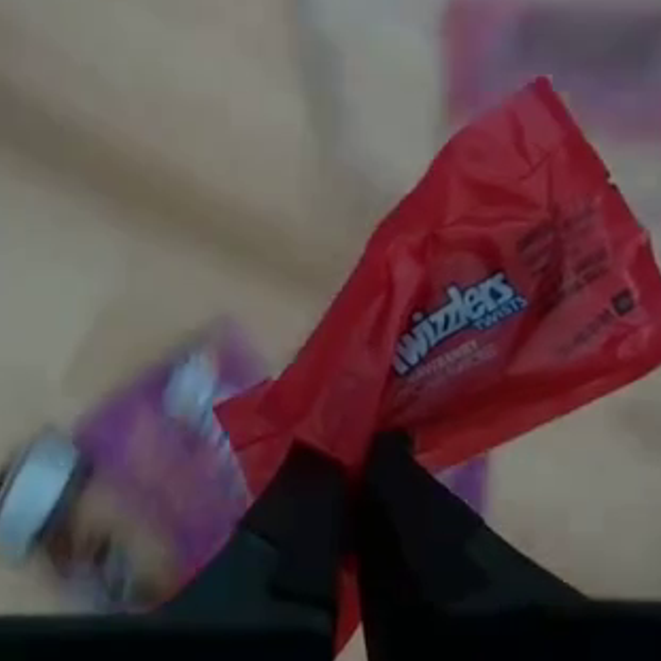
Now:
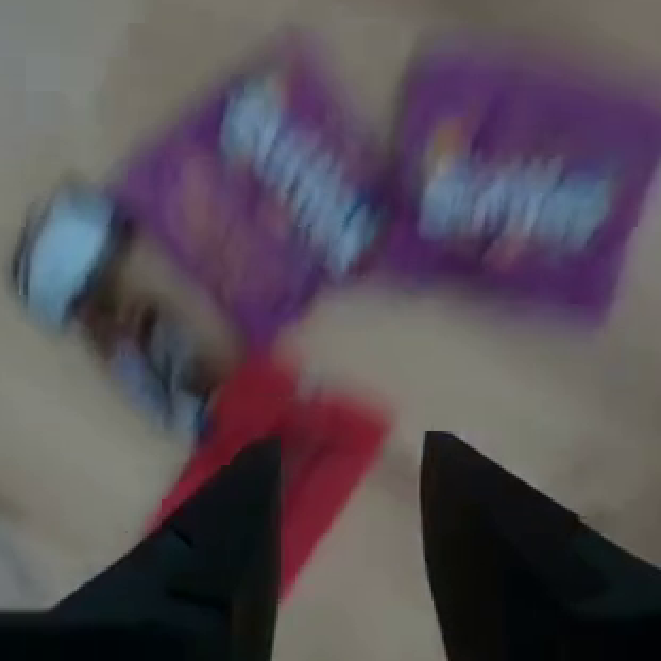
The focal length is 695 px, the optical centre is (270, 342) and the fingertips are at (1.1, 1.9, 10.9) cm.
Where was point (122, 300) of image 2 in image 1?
[78, 531]
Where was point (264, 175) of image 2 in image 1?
[199, 429]
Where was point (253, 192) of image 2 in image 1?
[190, 443]
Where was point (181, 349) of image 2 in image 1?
[131, 567]
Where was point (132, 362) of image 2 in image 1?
[89, 579]
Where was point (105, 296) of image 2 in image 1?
[64, 528]
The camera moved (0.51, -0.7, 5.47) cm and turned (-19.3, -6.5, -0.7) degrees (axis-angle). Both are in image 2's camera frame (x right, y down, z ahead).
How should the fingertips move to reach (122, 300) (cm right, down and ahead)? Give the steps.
Match in image 1: (78, 531)
Lens distortion: small
Corrected for the turn = (78, 531) rotated by (19.3, 6.5, 0.7) degrees = (165, 289)
Shift in x = 165 - 122 = 43 px
Pixels from centre = 165 - 270 = -105 px
Depth = (focal length × move right - pixels from centre × move ahead) / shift = (695 × 0.51 - (-105) × 5.47) / 43 = (354.45 - (-574.35)) / 43 = 928.8 / 43 = 21.6 cm
Right of the camera = (x - centre x) × depth / focal length = (122 - 270) × 21.6 / 695 = -4.6 cm
Down from the camera = (y - centre y) × depth / focal length = (300 - 342) × 21.6 / 695 = -1.3 cm
From the fingertips = (right, down, depth) - fingertips = (-4.6, -1.3, 21.6) - (1.1, 1.9, 10.9) = (-5.7, -3.2, 10.7) cm
Is that point where the fingertips would close? no
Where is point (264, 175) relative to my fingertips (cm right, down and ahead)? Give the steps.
Match in image 1: (199, 429)
Lens distortion: small, but there's too little parallax to triangulate reliably
Depth by eye ≈ 20.5 cm
Right of the camera = (x - centre x) × depth / focal length = (264 - 270) × 20.5 / 695 = -0.2 cm
Down from the camera = (y - centre y) × depth / focal length = (175 - 342) × 20.5 / 695 = -4.9 cm
From the fingertips = (right, down, depth) - fingertips = (-0.2, -4.9, 20.5) - (1.1, 1.9, 10.9) = (-1.3, -6.8, 9.6) cm
Is that point where the fingertips would close? no
